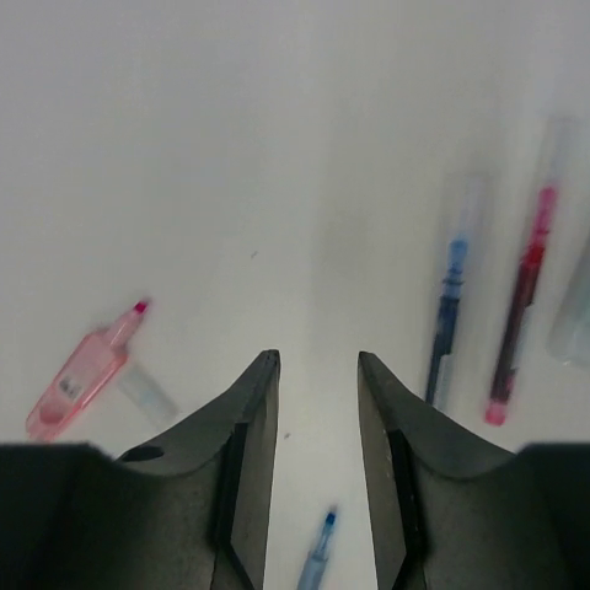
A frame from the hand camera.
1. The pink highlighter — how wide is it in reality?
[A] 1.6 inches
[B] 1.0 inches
B
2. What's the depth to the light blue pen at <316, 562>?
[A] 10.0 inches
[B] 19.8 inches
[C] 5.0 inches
A
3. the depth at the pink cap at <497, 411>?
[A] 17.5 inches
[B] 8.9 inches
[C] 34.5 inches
B
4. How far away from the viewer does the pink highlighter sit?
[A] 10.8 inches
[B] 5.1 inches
A
